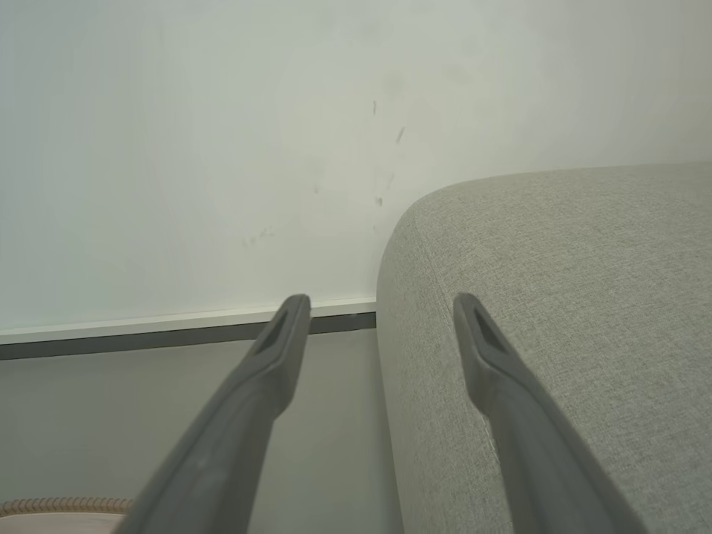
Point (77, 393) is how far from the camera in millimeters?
604

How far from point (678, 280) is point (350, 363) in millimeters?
492

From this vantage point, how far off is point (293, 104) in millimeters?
471

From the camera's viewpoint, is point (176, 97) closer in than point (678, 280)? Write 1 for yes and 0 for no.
0

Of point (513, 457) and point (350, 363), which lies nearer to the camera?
point (513, 457)

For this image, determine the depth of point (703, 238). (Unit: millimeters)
211

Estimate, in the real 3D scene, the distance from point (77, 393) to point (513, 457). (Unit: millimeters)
746

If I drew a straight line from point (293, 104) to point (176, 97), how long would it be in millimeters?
139

